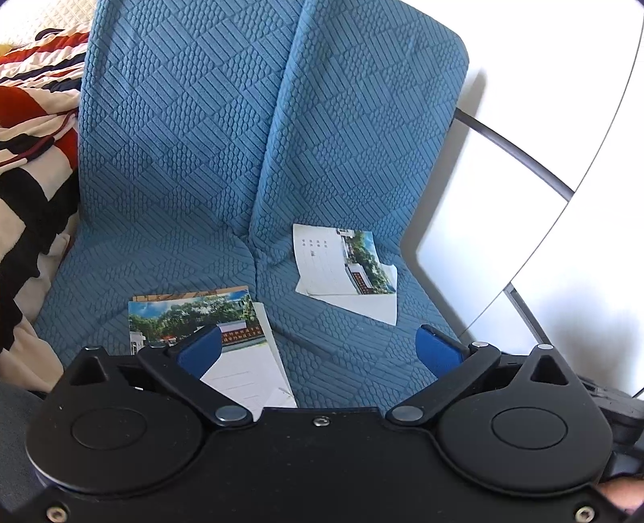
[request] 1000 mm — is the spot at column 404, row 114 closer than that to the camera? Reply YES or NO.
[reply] YES
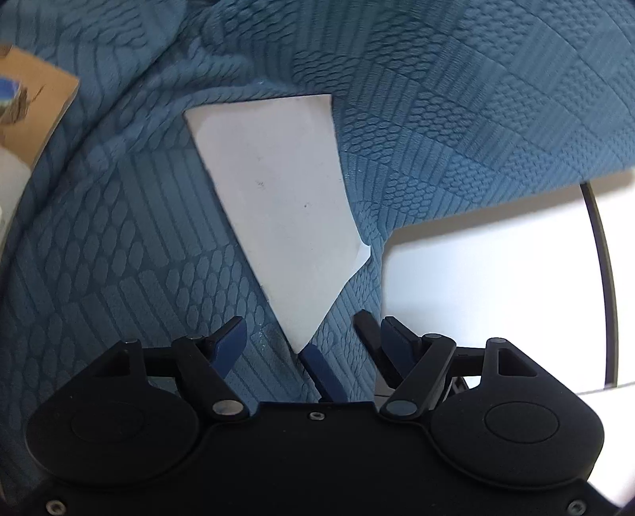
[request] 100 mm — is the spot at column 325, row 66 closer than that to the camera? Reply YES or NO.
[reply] NO
